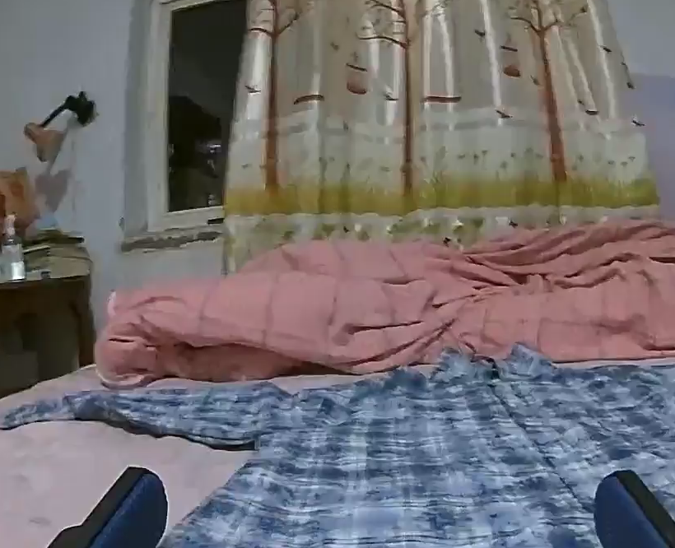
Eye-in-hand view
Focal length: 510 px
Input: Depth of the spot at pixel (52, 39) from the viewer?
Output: Roughly 1787 mm
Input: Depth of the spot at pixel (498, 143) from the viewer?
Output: Roughly 1414 mm
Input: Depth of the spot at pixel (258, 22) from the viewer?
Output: Roughly 1499 mm
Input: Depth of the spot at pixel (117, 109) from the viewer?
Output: Roughly 1723 mm
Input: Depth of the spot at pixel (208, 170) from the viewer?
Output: Roughly 1855 mm
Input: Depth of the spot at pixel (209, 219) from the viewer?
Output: Roughly 1801 mm
